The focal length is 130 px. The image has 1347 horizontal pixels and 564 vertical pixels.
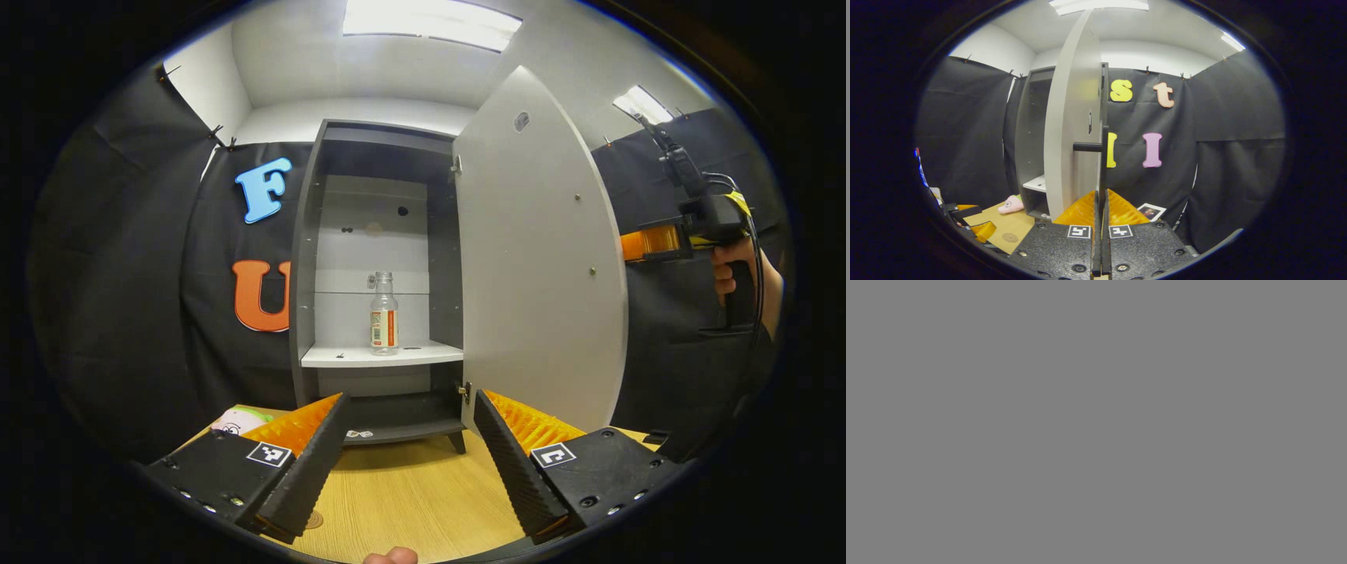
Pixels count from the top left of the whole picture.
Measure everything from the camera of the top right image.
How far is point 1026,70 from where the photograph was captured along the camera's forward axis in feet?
3.54

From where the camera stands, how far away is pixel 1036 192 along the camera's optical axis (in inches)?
17.03

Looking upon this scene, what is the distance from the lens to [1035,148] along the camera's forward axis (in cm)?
44.5

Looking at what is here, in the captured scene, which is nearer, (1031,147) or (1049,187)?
(1049,187)

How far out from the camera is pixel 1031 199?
403mm

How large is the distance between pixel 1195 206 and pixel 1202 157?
472 mm

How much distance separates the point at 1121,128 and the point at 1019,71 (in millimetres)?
1399

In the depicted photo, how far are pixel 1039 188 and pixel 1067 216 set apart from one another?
33.2cm

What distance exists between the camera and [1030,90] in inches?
15.56

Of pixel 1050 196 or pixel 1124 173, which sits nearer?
pixel 1050 196

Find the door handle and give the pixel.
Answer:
(1103, 163)

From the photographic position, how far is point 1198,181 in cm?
73.3

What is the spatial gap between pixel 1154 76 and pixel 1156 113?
0.40 m

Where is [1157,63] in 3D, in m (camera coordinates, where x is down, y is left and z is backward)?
(-0.852, -0.547, -0.858)

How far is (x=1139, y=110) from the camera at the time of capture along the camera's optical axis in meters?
0.89

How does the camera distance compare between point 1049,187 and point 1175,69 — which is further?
point 1175,69

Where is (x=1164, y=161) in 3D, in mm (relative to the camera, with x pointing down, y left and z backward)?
(154, -485, -834)

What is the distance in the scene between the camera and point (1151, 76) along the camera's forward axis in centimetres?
88.1
